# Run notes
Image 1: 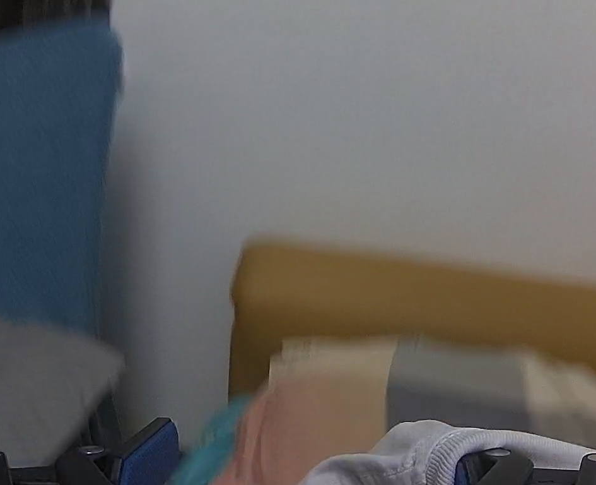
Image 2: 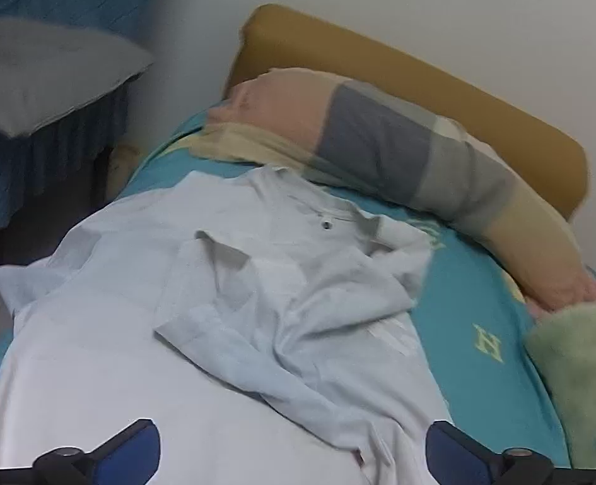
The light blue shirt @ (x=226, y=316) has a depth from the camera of 388 millimetres.
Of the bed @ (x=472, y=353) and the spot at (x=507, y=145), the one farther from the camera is the spot at (x=507, y=145).
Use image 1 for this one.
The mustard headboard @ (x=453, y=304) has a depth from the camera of 607 millimetres.
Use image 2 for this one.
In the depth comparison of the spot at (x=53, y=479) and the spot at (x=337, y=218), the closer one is the spot at (x=53, y=479).
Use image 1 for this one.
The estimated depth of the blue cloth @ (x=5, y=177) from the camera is 593 millimetres.
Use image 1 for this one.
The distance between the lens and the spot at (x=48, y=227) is 577 millimetres.
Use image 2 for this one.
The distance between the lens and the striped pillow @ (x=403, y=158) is 663 millimetres.
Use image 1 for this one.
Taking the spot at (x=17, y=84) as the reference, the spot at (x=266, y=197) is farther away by 172 millimetres.
